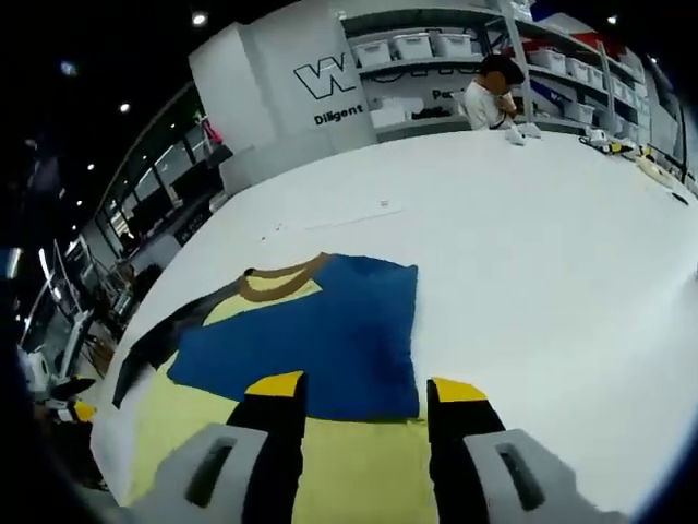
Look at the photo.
(1) The blue panel at pixel x=316, y=333 and the collar at pixel x=281, y=281: how much farther off is the second one? I need it in cm. Round it.
Solution: 8cm.
(2) Point x=438, y=334 and point x=542, y=240: how much farther off is the second one? I need it in cm. Round it.
Solution: 3cm.
(3) Point x=254, y=139 and point x=180, y=166: how much farther off is the second one? I need it in cm. Round it.
Solution: 61cm.
(4) Point x=396, y=329 and point x=483, y=161: how much farther off is the second one? I need it in cm. Round it.
Solution: 25cm.
(5) How far off is point x=381, y=116 from whoever took this picture? I need it in cm. Round it.
Solution: 152cm.
